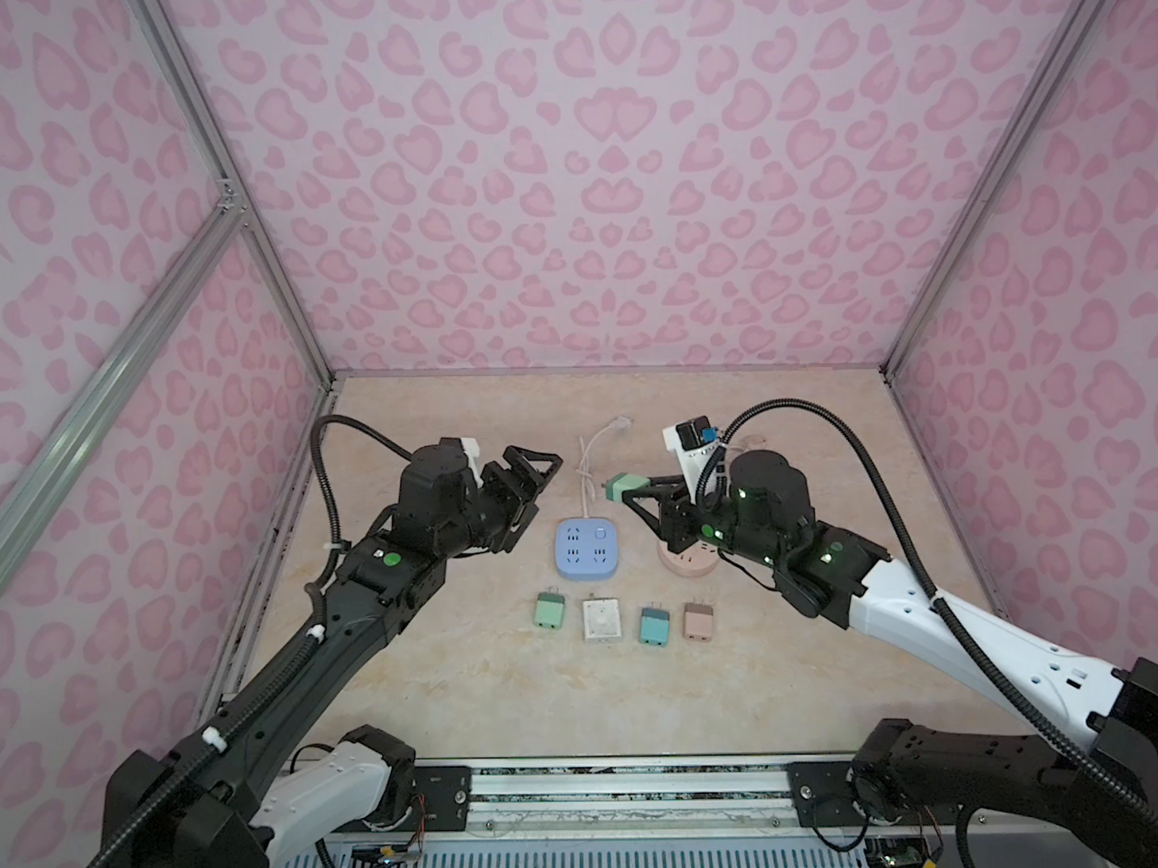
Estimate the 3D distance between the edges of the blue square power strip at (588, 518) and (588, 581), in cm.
9.8
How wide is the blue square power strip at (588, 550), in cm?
10.0
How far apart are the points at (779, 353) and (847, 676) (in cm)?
64.6
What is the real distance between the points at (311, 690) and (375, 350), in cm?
87.3
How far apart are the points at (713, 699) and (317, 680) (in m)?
0.566
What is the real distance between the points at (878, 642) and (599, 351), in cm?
82.0
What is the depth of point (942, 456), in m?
1.123
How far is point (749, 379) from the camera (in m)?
1.226
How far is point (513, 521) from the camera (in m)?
0.685
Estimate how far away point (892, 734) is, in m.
0.662
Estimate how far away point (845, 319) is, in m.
1.184
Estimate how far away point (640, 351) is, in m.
1.234
